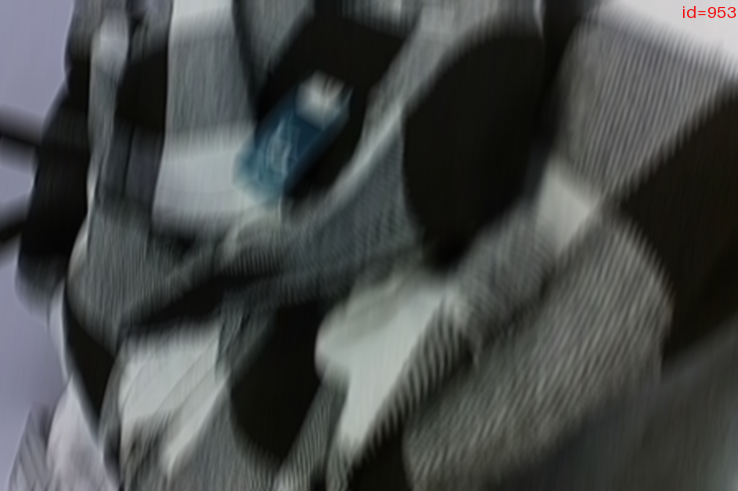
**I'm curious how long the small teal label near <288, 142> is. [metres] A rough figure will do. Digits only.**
0.03

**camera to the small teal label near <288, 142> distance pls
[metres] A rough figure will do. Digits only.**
0.16

